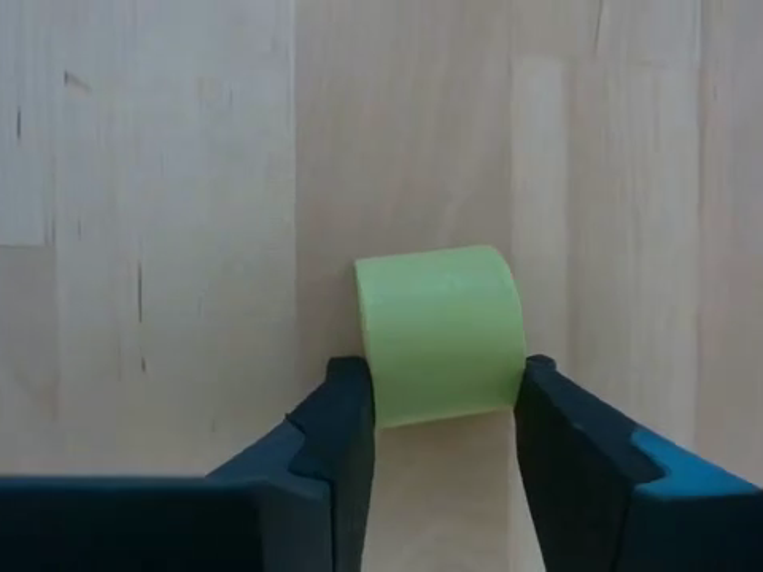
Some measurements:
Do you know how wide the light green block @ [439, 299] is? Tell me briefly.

3.0 centimeters wide.

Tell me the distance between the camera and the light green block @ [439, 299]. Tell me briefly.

Roughly 9.6 centimeters.

